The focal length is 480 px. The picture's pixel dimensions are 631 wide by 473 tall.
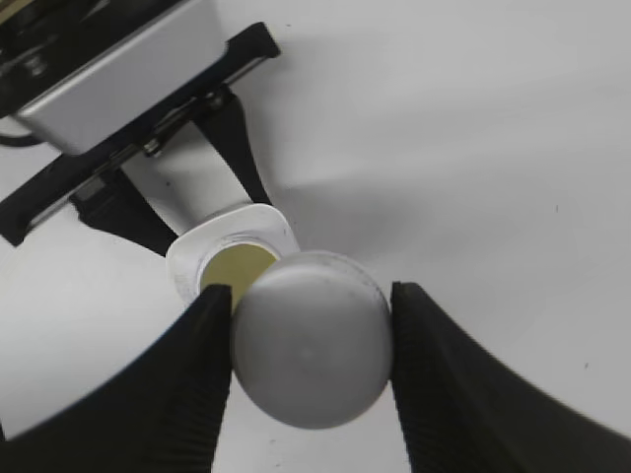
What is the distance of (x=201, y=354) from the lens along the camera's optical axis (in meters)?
0.089

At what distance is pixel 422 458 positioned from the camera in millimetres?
94

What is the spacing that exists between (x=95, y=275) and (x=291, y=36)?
192 mm

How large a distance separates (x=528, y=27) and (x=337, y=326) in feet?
0.970

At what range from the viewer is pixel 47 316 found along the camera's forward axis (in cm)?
29.6

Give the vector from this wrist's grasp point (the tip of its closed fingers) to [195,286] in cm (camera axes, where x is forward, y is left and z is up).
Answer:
(7.5, 4.8, -0.2)

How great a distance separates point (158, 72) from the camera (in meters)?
0.157

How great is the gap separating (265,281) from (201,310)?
15 mm

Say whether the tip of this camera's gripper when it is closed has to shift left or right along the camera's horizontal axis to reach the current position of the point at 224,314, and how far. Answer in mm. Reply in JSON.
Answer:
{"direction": "left", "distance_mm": 19}

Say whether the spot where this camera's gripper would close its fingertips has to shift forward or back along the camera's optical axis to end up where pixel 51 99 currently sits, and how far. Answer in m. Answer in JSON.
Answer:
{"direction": "forward", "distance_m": 0.022}

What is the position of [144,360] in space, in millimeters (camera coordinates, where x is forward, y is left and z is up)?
(84, 30, -24)

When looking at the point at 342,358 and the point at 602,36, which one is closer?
the point at 342,358

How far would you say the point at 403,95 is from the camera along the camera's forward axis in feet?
1.033

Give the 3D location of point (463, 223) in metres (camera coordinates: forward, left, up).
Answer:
(0.320, -0.096, -0.003)

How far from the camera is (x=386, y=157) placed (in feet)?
1.032

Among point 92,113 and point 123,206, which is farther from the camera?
point 123,206

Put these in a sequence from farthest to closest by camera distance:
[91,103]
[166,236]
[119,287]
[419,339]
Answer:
[119,287]
[166,236]
[91,103]
[419,339]

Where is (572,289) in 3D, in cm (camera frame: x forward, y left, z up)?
(32.7, -17.1, -4.8)

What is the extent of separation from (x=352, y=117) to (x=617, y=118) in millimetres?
180

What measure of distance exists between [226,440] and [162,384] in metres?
0.260

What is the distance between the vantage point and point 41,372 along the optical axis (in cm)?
29.7

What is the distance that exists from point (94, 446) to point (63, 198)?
0.198m

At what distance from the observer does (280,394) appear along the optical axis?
0.353ft

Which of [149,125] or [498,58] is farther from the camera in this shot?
[498,58]

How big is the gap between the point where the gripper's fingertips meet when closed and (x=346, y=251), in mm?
193

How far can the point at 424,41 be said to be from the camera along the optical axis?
1.033 ft

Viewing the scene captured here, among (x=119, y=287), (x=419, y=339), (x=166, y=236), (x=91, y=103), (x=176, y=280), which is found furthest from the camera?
(x=119, y=287)
